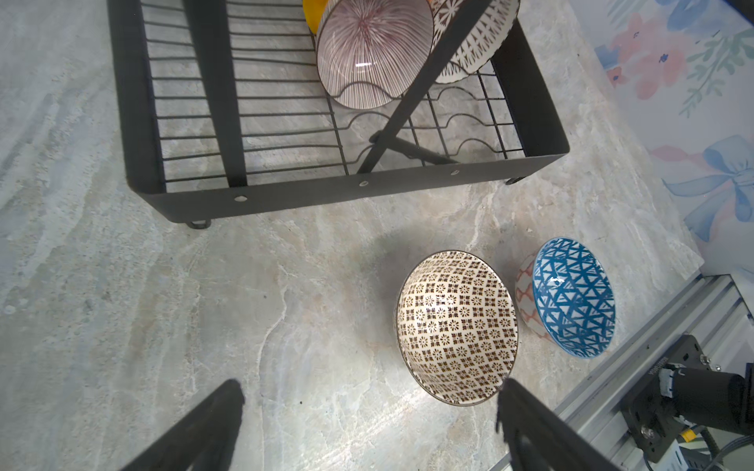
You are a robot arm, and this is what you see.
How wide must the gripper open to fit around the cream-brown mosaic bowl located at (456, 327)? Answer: 4.3 inches
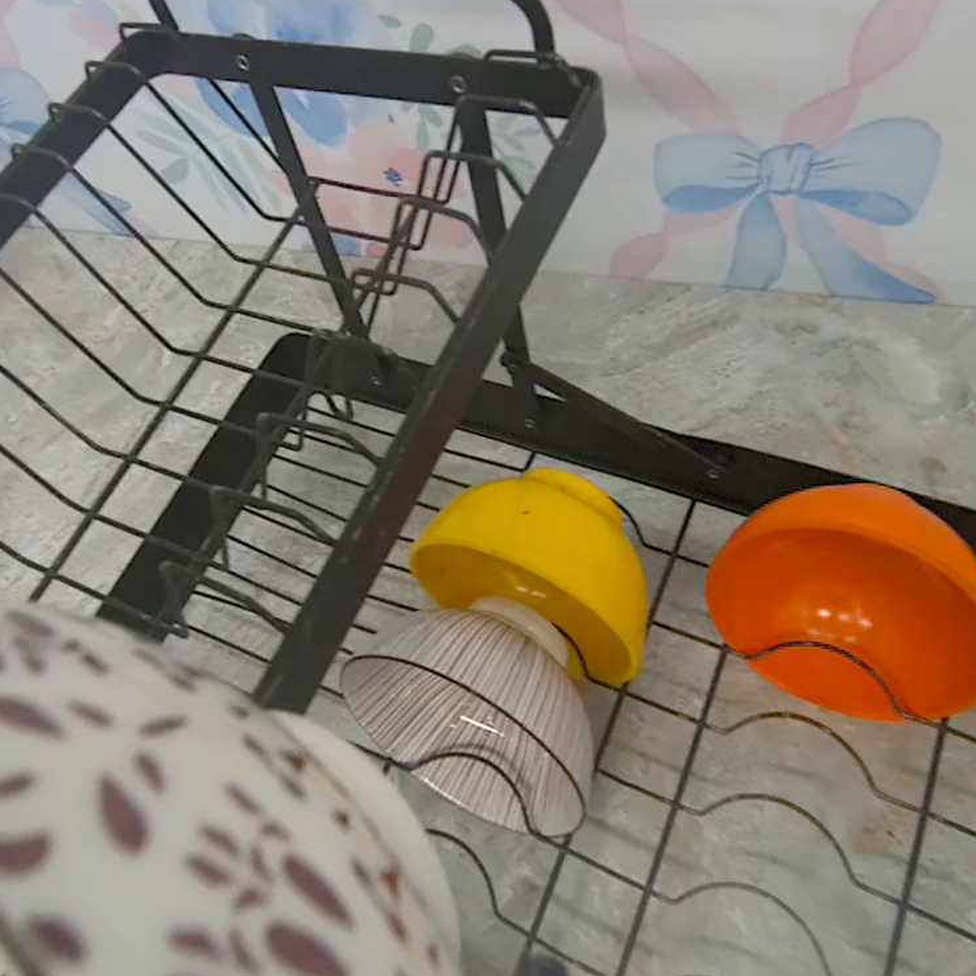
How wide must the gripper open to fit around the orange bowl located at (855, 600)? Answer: 4.4 inches
